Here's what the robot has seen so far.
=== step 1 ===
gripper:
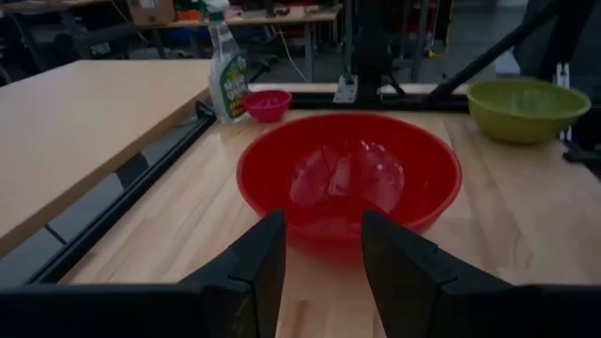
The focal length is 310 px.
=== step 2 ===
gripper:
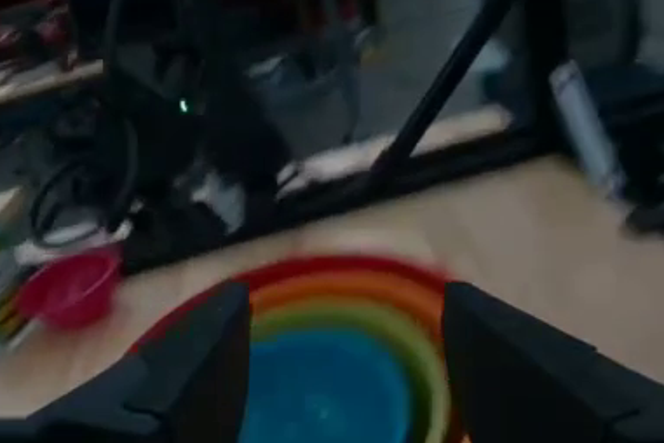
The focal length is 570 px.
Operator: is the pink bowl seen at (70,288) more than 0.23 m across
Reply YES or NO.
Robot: NO
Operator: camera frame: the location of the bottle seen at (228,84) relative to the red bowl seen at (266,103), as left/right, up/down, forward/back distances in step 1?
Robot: 0.078 m left, 0.031 m up and 0.054 m back
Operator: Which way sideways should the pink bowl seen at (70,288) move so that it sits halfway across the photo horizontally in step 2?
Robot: right
